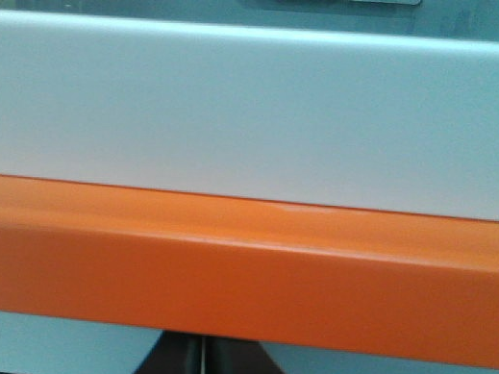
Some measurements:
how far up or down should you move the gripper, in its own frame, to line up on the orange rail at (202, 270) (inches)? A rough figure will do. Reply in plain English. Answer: A correction of 1 inch up.
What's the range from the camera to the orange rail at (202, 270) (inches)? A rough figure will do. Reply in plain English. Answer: 4 inches or so.
